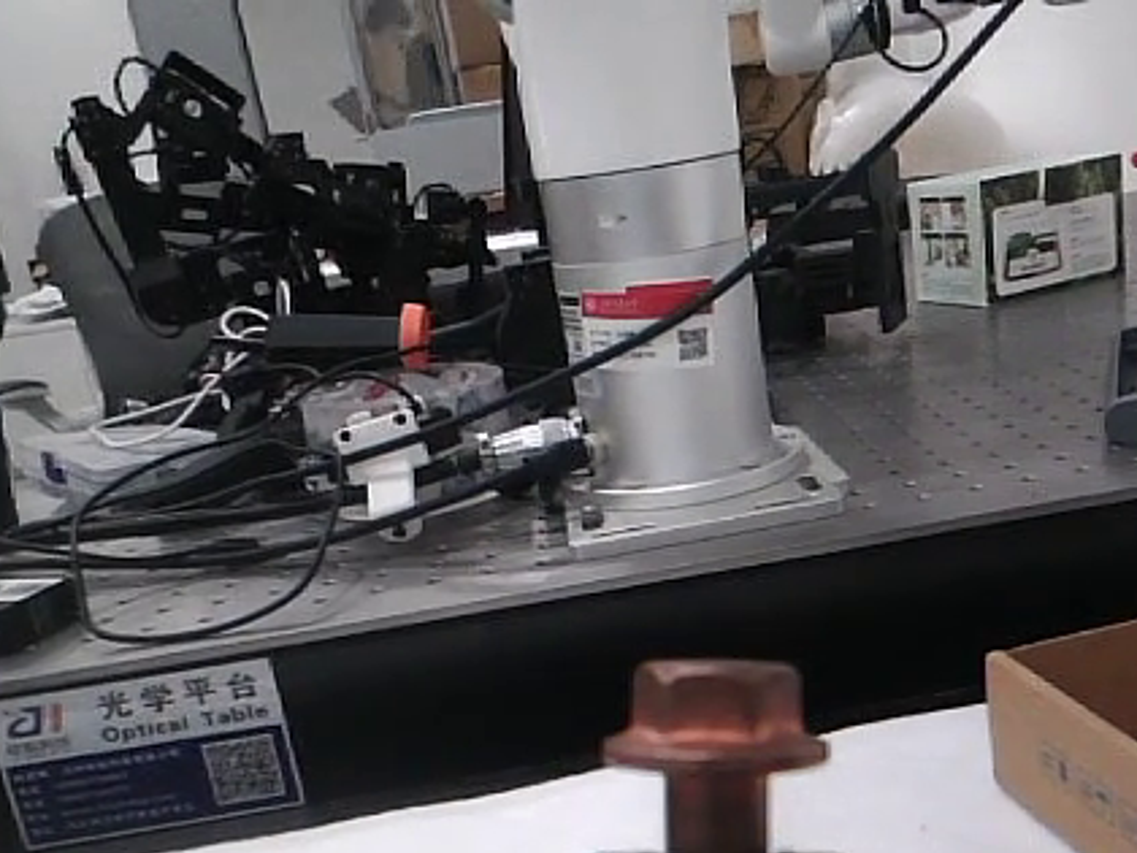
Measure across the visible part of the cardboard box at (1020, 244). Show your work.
Physical size ≈ 9.0 cm
Edge pixels: (1011, 170), (1027, 290)
Size in the image = sqrt((1027 - 1011)^2 + (290 - 170)^2) = 121 px
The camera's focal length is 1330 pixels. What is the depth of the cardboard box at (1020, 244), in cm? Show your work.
Distance = focal length * physical size / size in the image = 1330 * 9.0 / 121 = 98.9 cm
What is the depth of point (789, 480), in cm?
61.2
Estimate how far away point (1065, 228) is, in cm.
103.2
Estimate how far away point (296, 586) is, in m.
0.541
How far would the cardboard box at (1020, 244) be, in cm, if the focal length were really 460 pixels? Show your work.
Distance = focal length * physical size / size in the image = 460 * 9.0 / 121 = 34.2 cm
